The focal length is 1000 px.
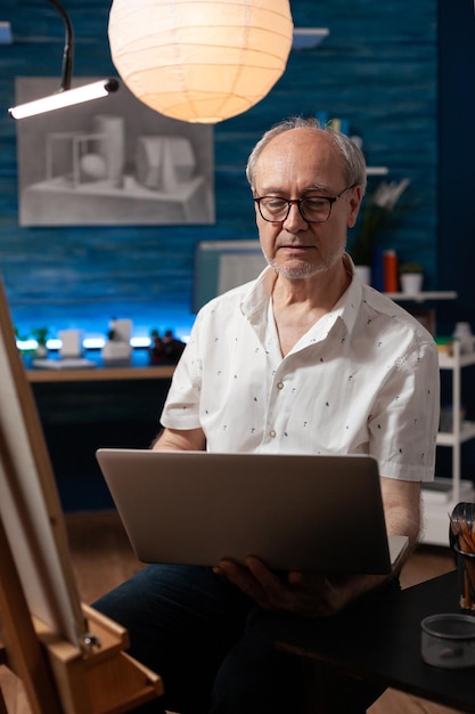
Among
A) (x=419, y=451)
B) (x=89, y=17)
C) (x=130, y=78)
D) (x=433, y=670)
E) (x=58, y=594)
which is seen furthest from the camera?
(x=89, y=17)

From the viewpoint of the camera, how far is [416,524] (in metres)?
1.78

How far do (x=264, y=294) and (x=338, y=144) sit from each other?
13.5 inches

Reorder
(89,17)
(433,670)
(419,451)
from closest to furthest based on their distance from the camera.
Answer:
(433,670) → (419,451) → (89,17)

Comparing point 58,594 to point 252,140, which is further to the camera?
point 252,140

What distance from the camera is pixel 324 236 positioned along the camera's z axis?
198cm

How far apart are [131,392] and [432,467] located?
3.11 metres

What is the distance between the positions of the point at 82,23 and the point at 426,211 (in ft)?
6.08

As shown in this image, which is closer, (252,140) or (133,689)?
(133,689)

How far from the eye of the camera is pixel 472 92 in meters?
4.70

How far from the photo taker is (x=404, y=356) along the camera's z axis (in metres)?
1.86

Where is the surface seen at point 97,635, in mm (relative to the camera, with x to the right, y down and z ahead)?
(-139, 277, 997)

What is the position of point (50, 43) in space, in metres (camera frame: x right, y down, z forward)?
(-0.86, -1.44, 4.62)

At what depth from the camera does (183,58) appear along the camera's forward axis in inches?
95.4

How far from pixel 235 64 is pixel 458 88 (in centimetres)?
258

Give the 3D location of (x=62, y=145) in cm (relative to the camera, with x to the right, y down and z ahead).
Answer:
(-81, -98, 464)

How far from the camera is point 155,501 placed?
1.49m

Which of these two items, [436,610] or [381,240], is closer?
[436,610]

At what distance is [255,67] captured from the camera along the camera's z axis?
249 centimetres

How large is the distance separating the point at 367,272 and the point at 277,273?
2.61 meters

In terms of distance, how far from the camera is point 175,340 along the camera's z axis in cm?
446

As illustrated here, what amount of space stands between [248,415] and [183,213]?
2.94m

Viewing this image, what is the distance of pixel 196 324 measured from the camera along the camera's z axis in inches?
85.0
